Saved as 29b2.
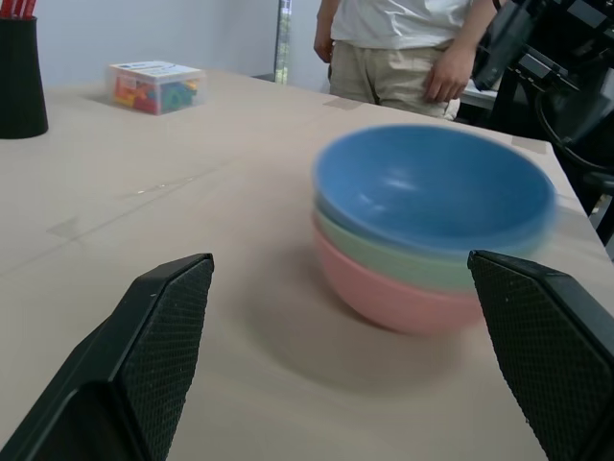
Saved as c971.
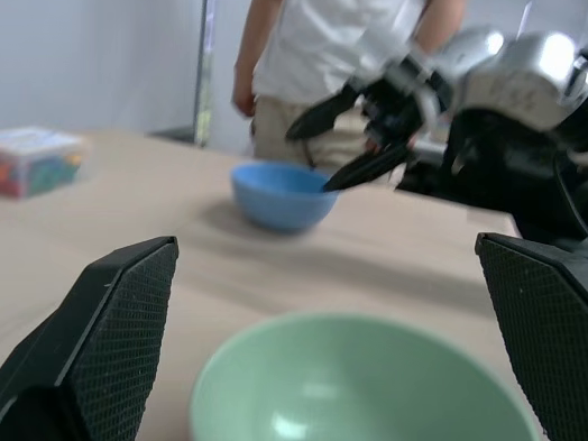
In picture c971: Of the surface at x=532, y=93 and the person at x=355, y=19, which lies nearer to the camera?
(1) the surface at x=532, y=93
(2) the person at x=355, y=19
1
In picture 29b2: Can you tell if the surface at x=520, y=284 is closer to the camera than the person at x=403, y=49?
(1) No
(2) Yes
2
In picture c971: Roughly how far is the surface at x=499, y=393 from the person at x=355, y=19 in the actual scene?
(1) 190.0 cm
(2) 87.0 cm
2
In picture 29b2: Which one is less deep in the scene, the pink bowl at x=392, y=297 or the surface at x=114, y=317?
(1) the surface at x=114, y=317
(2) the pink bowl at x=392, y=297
1
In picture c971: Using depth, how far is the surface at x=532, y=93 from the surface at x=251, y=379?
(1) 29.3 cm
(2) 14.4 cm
1
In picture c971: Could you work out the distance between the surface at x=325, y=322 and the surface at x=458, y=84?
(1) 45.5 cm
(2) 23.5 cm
2
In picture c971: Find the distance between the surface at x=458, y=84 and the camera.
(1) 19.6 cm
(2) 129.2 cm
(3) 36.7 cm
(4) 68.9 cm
3
